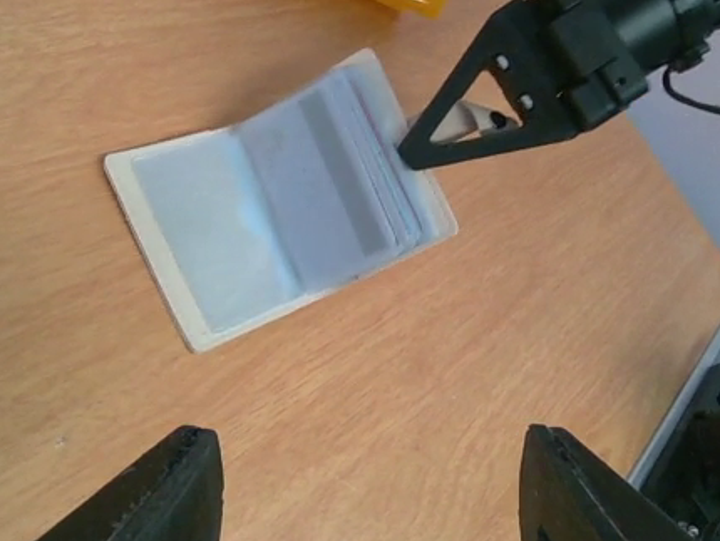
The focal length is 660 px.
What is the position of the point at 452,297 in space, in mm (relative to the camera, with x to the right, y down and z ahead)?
(59, 16, 416)

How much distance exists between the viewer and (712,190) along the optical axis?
70.6 cm

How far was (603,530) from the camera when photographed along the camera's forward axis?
7.0 cm

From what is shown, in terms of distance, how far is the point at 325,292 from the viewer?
0.348 metres

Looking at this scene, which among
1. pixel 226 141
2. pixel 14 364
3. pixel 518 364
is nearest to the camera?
pixel 14 364

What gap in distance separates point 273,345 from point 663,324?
0.377 m

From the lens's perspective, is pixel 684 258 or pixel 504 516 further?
pixel 684 258

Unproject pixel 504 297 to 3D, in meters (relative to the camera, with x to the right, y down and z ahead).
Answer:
(0.098, 0.018, 0.445)

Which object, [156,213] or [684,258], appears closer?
[156,213]

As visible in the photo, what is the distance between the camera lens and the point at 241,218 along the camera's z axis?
34.0 cm

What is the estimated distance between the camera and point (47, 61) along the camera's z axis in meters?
0.318

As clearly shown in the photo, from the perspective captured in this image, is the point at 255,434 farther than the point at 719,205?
No

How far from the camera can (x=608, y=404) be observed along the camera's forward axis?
18.16 inches

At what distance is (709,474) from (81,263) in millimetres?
431

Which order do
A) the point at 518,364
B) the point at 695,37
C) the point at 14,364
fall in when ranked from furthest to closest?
1. the point at 518,364
2. the point at 695,37
3. the point at 14,364

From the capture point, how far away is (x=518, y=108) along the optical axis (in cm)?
29.2

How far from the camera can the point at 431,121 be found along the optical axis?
30.5cm

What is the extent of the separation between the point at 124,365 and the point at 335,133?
144 millimetres

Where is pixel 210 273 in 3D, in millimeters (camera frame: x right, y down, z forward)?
(-72, 1, 319)

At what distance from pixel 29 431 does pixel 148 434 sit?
0.045 meters

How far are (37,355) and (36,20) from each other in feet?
0.574

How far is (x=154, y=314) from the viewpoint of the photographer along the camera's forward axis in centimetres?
29.7

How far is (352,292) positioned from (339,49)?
0.189 metres
